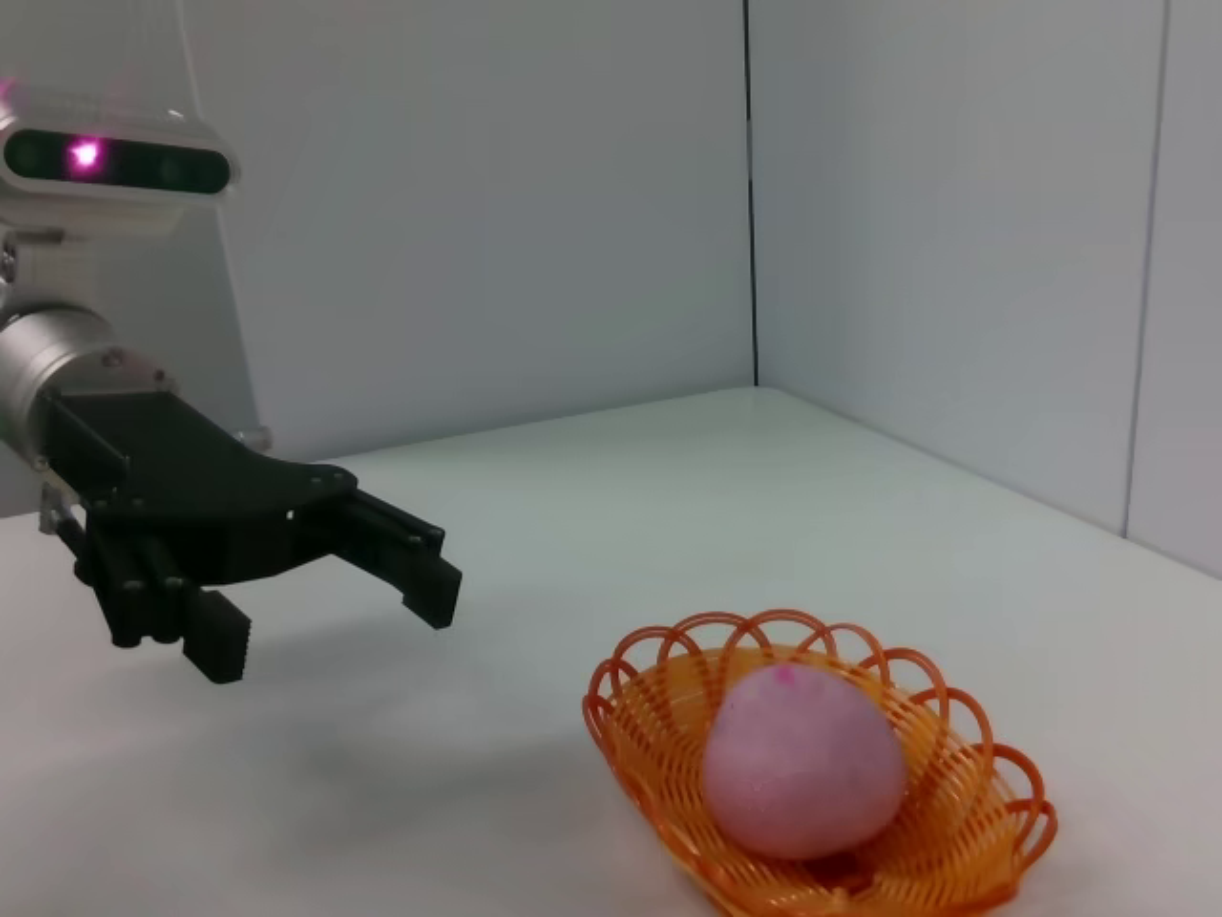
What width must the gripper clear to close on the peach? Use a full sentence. The span of the peach from edge to edge is 6.6 cm.
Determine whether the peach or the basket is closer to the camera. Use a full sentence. Comparing the peach and the basket, the smaller distance from the camera belongs to the peach.
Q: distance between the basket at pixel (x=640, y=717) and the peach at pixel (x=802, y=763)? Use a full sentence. The segment joining the basket and the peach has a length of 8.7 cm.
